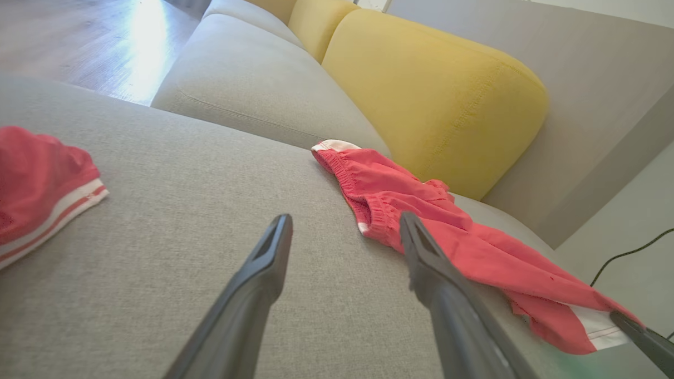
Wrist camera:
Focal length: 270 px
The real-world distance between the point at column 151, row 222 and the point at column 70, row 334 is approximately eight centimetres.
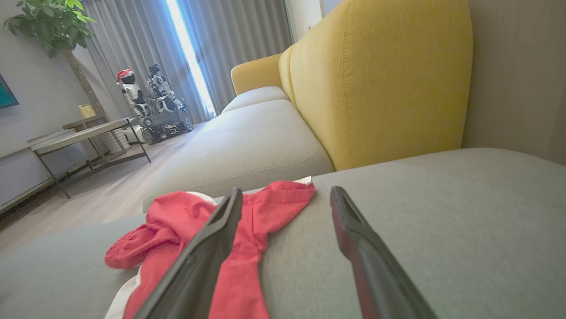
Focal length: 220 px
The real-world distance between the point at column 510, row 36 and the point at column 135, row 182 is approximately two hundred fifteen centimetres.
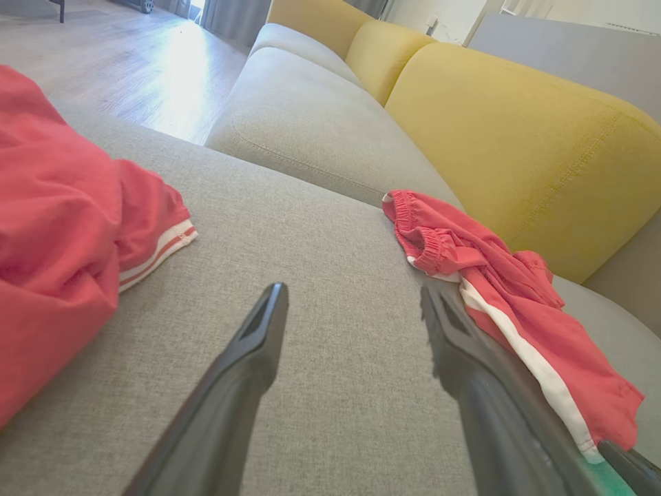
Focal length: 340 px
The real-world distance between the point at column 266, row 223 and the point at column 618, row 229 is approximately seventy-nine centimetres.
